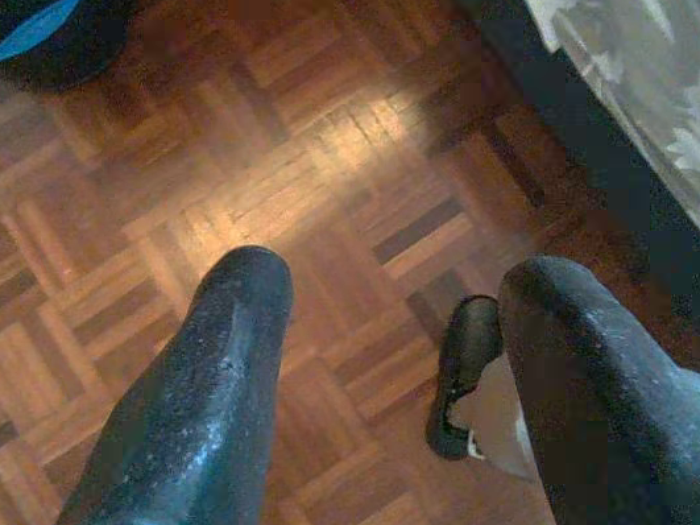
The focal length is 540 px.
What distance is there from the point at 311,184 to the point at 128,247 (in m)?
0.256

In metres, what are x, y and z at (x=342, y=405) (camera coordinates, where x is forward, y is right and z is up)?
(0.676, -0.011, -0.181)

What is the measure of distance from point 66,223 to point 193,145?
7.87 inches

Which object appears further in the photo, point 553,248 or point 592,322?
point 553,248

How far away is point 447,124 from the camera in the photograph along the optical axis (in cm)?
67.7

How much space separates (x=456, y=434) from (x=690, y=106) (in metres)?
0.428

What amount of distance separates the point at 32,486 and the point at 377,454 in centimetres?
45.2

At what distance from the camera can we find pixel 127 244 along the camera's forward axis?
2.299 ft

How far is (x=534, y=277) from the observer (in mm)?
92

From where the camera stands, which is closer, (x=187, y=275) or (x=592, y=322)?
(x=592, y=322)

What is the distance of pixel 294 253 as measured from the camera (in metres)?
0.685

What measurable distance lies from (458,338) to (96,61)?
1.842 feet

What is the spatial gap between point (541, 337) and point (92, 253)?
28.43 inches

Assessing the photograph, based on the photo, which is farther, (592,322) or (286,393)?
(286,393)

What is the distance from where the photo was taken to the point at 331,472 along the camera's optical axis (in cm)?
67.6

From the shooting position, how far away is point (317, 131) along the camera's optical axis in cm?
68.7

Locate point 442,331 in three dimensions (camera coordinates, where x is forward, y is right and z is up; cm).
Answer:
(67.2, 11.5, -8.7)

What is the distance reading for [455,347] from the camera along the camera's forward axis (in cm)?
65.2

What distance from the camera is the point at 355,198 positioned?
68.3 cm

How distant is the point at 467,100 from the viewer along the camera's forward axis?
677 mm

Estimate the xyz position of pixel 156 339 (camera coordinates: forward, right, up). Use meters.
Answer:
(0.693, -0.253, -0.100)
